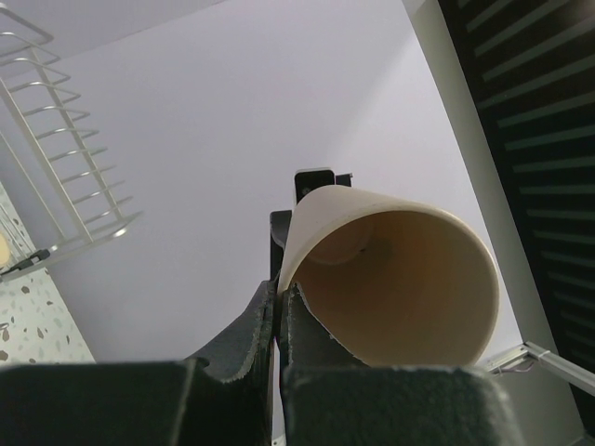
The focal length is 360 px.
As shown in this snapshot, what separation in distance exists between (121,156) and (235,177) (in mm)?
242

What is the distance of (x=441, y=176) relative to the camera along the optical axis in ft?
2.818

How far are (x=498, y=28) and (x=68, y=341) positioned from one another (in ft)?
8.314

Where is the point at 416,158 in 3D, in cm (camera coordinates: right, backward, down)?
(26.6, -84.8, -15.8)

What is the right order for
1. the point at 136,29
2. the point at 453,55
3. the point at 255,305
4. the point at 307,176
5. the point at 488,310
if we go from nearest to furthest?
the point at 255,305 < the point at 488,310 < the point at 307,176 < the point at 136,29 < the point at 453,55

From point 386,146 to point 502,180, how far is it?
202.7cm

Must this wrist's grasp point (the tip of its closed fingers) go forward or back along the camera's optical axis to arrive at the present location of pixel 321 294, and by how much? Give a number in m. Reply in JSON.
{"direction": "forward", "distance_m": 0.067}

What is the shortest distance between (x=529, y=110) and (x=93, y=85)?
7.459ft

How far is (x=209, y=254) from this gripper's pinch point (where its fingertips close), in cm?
68.3

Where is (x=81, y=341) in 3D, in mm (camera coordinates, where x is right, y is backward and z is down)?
(-447, -721, 233)

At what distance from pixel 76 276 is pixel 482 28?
2.501m

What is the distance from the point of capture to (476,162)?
2414 millimetres

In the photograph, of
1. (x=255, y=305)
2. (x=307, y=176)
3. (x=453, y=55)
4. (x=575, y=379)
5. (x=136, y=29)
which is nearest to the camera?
(x=255, y=305)

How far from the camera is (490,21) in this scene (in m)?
2.128

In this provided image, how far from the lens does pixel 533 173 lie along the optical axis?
2.243 m

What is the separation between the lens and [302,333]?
9.1 centimetres

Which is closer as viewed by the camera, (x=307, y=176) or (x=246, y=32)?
(x=307, y=176)

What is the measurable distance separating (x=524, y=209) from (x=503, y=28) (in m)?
1.136

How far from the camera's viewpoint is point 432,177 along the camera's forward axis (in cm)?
85.6

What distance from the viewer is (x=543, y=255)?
2425mm

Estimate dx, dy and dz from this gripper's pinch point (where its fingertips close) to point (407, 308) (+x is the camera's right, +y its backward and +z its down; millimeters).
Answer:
(61, -37, 18)

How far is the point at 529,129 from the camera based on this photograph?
216.2 centimetres

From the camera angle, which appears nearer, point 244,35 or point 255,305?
point 255,305

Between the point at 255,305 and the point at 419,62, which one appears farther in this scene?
the point at 419,62

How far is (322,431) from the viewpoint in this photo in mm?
29

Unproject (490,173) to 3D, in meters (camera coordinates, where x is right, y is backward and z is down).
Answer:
(1.267, -2.438, -0.357)

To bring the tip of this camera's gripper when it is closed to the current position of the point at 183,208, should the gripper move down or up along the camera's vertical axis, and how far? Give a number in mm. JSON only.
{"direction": "up", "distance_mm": 62}
